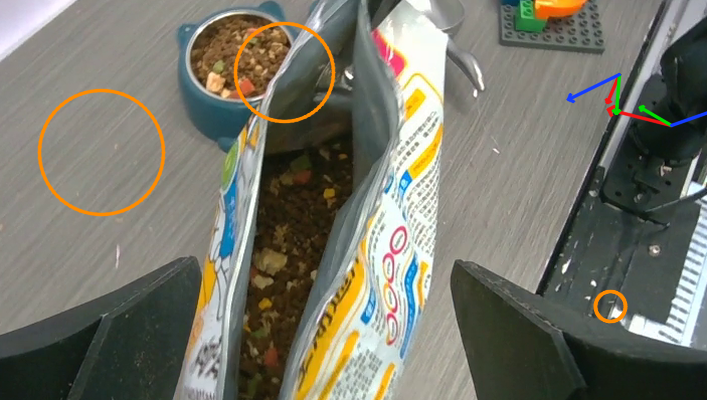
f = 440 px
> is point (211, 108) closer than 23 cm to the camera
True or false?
False.
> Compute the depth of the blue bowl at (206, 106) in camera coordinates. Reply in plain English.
I'd say 45.3 cm.
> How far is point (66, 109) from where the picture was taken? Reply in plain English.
Roughly 51.3 cm from the viewpoint.
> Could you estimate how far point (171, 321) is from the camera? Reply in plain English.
The camera is 11.8 cm from point (171, 321).
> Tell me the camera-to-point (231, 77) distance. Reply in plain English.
I'd estimate 45.4 cm.
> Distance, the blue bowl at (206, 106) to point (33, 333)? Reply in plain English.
Estimated: 40.5 cm.
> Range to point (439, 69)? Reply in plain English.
About 27.1 cm from the camera.
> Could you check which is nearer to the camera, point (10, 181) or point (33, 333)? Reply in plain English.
Point (33, 333) is in front.
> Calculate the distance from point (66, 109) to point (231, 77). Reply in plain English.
About 23.0 cm, straight-line.
